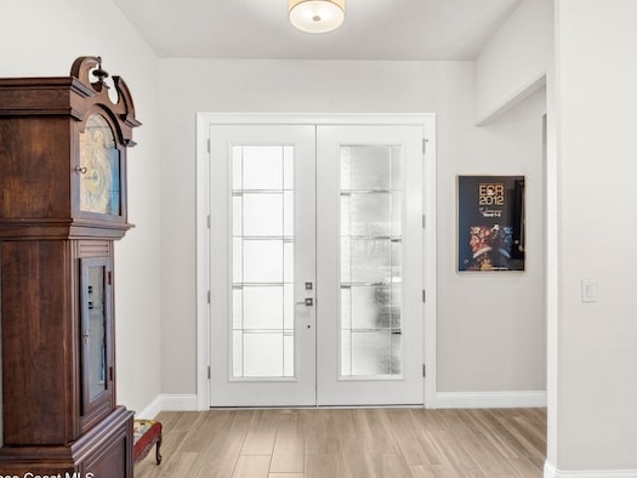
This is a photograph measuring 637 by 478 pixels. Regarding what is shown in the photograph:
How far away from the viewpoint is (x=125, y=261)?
297 centimetres

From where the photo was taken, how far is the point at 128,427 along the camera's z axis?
6.63ft

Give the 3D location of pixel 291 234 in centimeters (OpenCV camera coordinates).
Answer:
(-22, -3, 372)

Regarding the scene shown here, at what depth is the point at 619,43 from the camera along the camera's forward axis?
243 cm

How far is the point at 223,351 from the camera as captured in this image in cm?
370

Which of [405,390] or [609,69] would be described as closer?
[609,69]

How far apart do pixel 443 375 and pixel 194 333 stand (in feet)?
6.75

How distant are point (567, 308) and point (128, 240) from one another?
266 cm

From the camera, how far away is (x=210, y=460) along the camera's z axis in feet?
9.27

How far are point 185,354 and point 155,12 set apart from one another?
251 centimetres

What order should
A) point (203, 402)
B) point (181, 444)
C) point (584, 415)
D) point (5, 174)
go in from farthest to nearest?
point (203, 402), point (181, 444), point (584, 415), point (5, 174)

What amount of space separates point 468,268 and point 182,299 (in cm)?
234

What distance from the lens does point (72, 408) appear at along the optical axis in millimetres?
1601

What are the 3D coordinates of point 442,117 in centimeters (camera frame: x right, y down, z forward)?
(102, -100, 378)

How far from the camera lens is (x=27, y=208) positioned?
5.25ft

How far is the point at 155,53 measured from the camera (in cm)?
363

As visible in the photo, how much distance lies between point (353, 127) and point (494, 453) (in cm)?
256

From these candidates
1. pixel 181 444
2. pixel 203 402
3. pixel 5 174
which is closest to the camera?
pixel 5 174

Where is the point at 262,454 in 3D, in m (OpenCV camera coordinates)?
(-0.35, 1.37, 2.90)

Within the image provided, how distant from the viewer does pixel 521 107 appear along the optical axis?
3741 millimetres

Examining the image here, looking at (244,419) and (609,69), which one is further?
(244,419)

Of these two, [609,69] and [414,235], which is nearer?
[609,69]

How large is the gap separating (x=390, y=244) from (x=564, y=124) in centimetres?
165
